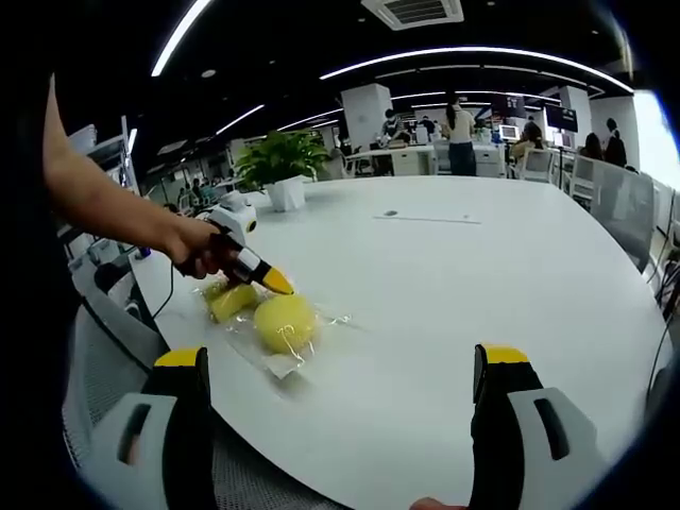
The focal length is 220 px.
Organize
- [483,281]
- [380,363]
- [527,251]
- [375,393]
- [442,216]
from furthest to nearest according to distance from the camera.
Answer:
[442,216]
[527,251]
[483,281]
[380,363]
[375,393]

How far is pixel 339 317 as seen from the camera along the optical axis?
0.302m

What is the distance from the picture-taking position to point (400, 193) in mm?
798

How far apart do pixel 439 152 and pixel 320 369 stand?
3249 millimetres

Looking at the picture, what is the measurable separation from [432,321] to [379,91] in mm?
6060

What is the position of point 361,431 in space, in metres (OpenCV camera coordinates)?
(0.018, 0.164, 0.153)

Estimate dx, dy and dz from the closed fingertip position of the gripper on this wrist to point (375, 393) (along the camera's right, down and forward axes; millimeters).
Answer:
(22, 87, 61)

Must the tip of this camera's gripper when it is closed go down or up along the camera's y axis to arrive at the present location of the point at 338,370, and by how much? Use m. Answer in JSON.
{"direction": "down", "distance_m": 0.077}

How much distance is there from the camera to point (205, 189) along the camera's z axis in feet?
16.186

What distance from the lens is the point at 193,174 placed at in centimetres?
501.8

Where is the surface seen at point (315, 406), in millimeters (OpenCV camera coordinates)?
(-27, 157, 185)

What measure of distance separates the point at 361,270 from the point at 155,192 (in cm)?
672.0

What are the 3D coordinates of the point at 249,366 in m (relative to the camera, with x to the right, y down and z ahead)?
(-0.118, 0.147, 0.241)

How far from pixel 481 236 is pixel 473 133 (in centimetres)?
250.8

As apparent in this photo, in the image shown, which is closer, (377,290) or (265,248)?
(377,290)

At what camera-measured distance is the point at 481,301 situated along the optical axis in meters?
0.261

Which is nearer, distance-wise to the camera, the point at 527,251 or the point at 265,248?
the point at 527,251

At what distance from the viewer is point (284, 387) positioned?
210mm

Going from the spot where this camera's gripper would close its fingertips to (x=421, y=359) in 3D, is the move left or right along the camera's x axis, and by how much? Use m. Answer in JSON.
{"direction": "right", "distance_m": 0.075}

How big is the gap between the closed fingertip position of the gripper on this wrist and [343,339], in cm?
14.7

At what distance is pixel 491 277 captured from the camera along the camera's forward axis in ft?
0.970

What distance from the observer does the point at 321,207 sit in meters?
0.813

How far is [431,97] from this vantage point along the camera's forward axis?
493.7cm

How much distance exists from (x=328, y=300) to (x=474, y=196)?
628mm

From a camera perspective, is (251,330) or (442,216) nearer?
(251,330)

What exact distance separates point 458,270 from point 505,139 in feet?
10.702

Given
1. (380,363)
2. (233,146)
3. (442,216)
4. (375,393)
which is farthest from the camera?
(233,146)
